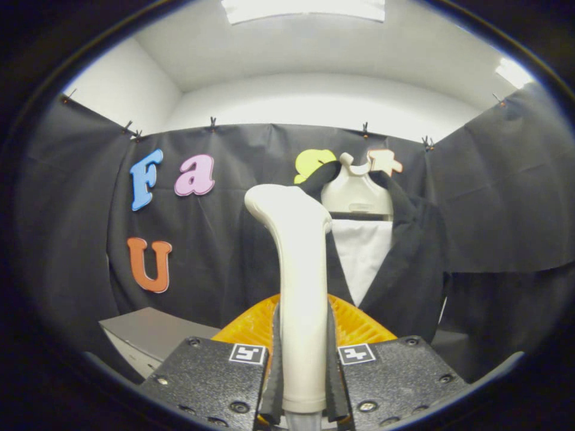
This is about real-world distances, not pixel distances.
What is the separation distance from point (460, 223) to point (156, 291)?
1.361 metres

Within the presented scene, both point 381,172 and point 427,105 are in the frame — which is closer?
point 381,172

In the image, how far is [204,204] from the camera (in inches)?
28.98

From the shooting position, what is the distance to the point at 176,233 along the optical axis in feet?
2.339

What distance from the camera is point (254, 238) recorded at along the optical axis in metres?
0.282

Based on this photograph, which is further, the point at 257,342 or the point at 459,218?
the point at 459,218

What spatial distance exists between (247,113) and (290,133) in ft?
1.878

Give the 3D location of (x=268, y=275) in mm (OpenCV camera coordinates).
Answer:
(-28, 94, 255)

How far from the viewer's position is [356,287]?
258 millimetres

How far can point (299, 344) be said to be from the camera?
7.9cm

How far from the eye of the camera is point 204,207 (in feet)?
2.405

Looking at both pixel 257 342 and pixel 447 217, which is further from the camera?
pixel 447 217

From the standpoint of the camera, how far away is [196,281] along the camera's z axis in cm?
67.1

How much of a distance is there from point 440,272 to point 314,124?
104.0 cm

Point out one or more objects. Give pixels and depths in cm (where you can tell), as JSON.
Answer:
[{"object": "white hanger", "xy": [358, 194]}, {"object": "dark garment", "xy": [409, 263], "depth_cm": 24.4}, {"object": "black cloth wall", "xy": [229, 239]}, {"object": "plain white room wall", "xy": [325, 105], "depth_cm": 114.0}, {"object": "grey flat-topped box", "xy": [151, 332]}, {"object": "ceiling", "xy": [331, 60]}]

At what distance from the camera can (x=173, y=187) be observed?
29.63 inches

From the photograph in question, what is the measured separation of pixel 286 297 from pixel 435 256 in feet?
0.995

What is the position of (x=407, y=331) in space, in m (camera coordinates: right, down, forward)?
(0.195, 0.227, 0.216)
